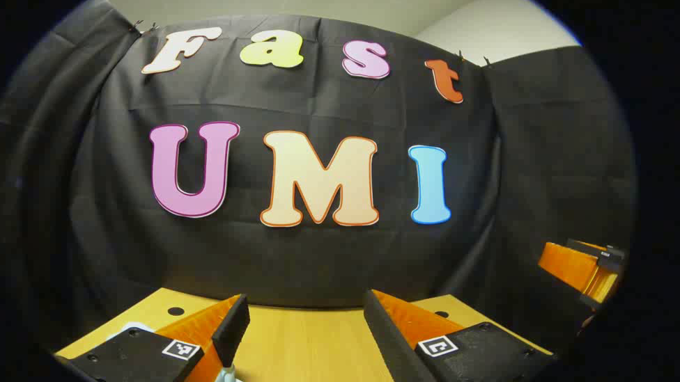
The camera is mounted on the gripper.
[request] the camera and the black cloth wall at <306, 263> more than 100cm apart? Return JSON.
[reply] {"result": false}
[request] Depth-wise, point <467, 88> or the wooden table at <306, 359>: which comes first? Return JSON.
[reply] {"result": "wooden table at <306, 359>"}
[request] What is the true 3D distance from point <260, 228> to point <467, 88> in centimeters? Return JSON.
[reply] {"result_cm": 94.1}
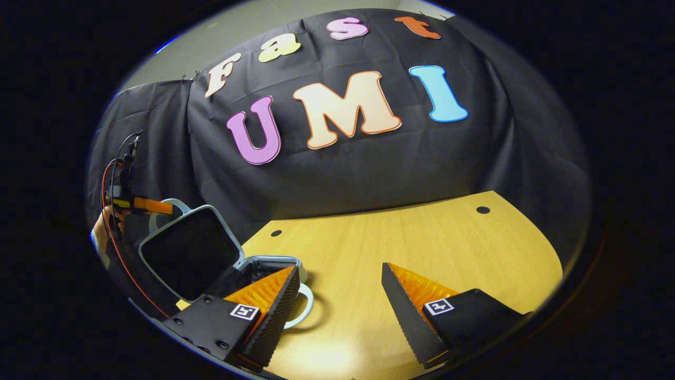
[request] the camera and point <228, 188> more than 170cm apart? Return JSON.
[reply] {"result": false}
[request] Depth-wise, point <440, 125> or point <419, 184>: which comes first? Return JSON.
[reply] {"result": "point <440, 125>"}
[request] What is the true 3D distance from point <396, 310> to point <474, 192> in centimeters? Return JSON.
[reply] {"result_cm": 77.2}
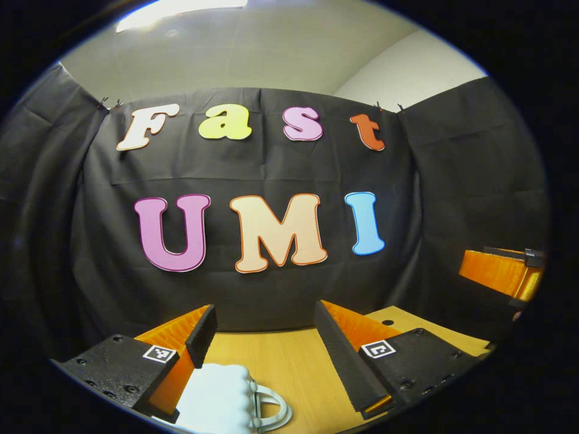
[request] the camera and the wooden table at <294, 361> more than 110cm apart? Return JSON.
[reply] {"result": false}
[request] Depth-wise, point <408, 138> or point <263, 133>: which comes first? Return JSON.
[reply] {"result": "point <263, 133>"}
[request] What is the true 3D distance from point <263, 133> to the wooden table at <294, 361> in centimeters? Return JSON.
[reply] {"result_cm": 98.4}
